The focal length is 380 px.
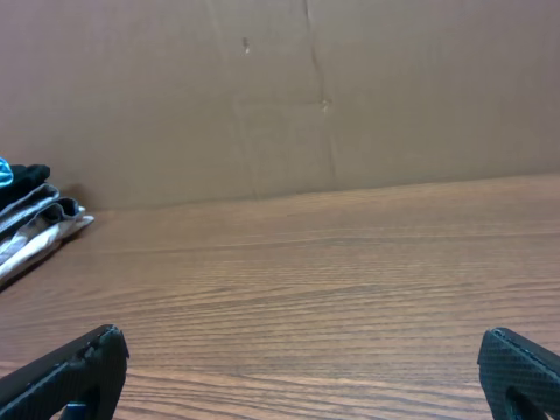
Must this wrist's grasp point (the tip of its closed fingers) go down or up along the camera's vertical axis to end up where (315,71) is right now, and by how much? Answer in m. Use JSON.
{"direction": "up", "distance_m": 0.245}

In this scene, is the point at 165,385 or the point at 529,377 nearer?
the point at 529,377

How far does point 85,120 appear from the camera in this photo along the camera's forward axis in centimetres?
70.3

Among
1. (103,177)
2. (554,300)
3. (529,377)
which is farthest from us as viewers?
(103,177)

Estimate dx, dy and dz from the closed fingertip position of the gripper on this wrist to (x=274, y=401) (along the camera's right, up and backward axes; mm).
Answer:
(-9, -117, -205)

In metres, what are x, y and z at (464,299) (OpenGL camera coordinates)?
(0.178, -0.086, -0.352)

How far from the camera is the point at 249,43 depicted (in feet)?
1.890

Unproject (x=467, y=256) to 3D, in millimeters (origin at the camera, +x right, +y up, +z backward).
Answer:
(209, -51, -410)

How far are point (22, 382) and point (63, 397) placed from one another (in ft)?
0.033

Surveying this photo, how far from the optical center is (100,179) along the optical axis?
757mm

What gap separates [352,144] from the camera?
1.999ft

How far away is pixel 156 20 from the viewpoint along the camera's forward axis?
1.942ft

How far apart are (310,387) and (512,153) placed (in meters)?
0.475

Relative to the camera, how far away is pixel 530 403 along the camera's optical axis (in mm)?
74

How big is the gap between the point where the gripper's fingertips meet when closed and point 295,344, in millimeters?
270

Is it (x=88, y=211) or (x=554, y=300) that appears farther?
(x=88, y=211)

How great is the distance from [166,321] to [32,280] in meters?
0.288

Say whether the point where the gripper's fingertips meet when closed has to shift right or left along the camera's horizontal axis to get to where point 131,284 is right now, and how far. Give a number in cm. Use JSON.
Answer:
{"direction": "left", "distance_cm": 19.9}

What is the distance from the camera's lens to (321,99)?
58.9 cm

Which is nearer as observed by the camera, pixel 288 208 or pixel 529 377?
pixel 529 377

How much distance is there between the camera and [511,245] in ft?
1.344

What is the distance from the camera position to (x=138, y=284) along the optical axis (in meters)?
0.504

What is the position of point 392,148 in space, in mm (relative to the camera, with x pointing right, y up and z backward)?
(181, 98, -597)

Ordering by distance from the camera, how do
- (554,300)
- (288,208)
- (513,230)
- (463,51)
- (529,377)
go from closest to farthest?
(529,377), (554,300), (513,230), (463,51), (288,208)

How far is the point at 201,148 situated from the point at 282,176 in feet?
0.499

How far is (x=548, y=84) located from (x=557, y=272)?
29.7cm

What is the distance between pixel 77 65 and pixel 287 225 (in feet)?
1.488
